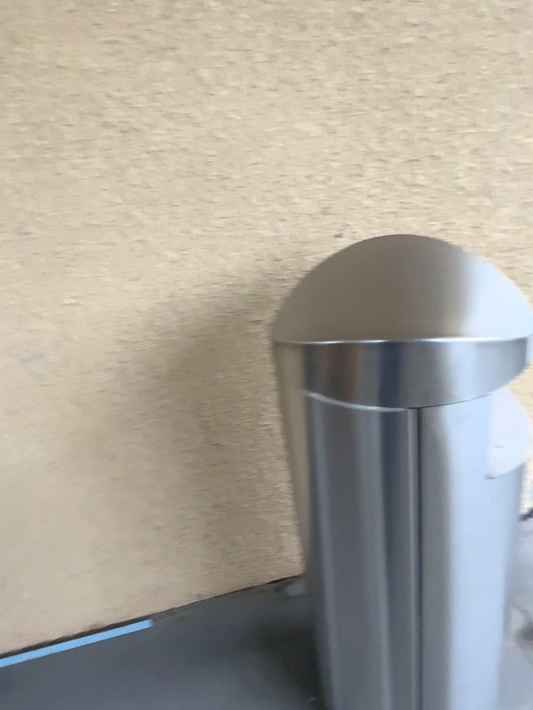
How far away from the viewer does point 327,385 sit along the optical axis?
0.80 meters

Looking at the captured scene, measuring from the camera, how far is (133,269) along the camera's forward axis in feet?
4.00

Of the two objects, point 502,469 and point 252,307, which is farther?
point 252,307

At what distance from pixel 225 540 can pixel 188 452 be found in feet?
1.06

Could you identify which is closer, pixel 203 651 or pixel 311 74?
pixel 311 74

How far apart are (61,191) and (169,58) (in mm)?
316

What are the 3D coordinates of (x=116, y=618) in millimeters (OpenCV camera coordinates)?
(-418, 763, 1657)

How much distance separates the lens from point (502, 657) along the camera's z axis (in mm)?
1304

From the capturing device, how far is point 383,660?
3.35 feet

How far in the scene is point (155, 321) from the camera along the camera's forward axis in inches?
50.5

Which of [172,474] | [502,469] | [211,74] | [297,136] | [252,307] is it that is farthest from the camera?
[172,474]

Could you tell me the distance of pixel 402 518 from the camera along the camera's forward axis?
861 mm

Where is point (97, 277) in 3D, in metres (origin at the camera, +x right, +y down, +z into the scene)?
(-0.35, -0.14, 1.21)

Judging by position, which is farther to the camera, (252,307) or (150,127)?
(252,307)

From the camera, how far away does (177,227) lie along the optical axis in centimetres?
120

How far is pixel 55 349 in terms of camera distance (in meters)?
1.26

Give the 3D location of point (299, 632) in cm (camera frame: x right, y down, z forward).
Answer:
(9, 75, 156)

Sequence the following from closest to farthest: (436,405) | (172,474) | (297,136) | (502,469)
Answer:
(436,405) < (502,469) < (297,136) < (172,474)

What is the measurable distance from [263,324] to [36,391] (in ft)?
1.72

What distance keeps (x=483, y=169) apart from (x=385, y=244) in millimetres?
418

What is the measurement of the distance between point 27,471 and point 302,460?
0.65 m

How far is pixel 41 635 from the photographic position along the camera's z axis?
163cm

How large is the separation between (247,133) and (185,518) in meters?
0.97
